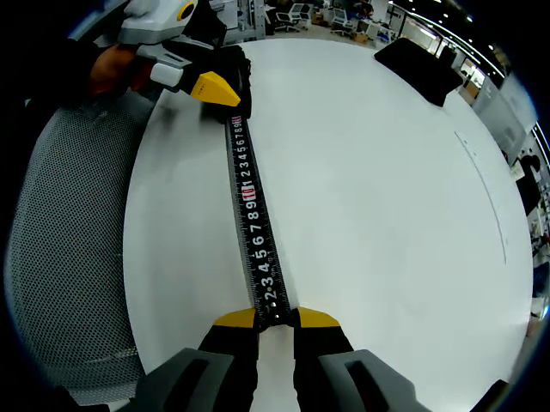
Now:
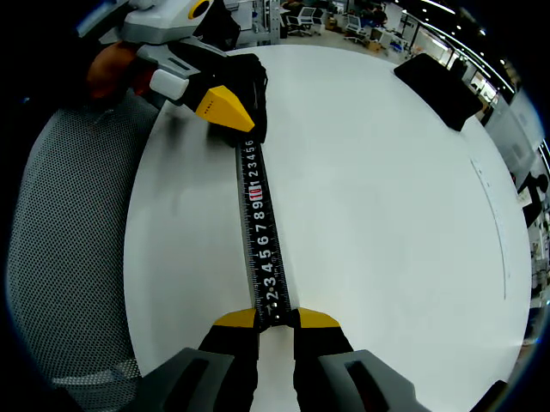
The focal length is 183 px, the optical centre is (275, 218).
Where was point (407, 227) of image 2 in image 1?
[391, 187]
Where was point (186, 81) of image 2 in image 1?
[180, 70]
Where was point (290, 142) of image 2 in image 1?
[274, 120]
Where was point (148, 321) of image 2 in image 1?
[143, 291]
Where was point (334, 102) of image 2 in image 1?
[316, 86]
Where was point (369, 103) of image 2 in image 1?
[349, 86]
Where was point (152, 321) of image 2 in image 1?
[148, 290]
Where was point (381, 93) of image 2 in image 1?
[362, 77]
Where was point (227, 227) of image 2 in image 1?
[219, 193]
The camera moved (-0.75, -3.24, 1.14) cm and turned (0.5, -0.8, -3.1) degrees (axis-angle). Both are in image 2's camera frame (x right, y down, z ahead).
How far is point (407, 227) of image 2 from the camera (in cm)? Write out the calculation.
Match in image 1: (391, 187)
Lens distortion: too large to triangulate
Depth by eye ≈ 14.7 cm
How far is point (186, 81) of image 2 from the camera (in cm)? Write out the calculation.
Match in image 1: (180, 70)
Lens distortion: too large to triangulate
Depth by eye ≈ 9.8 cm
